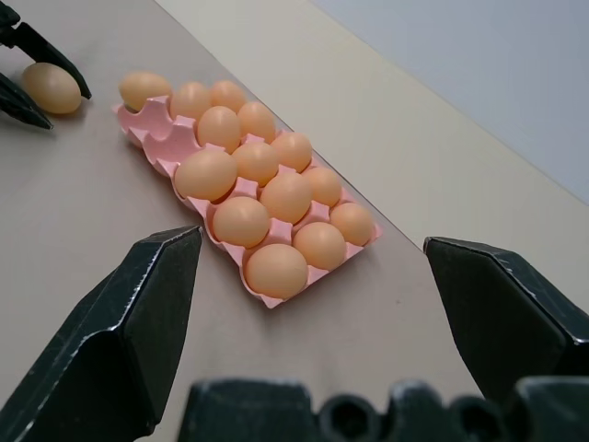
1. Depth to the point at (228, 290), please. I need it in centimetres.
approx. 26.6 cm
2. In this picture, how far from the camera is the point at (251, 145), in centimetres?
approx. 30.9 cm
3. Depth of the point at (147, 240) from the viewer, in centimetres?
approx. 7.9 cm
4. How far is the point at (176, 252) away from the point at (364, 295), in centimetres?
approx. 24.3 cm
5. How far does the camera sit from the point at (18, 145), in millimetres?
approx. 288 mm
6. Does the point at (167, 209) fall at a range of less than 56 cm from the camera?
yes
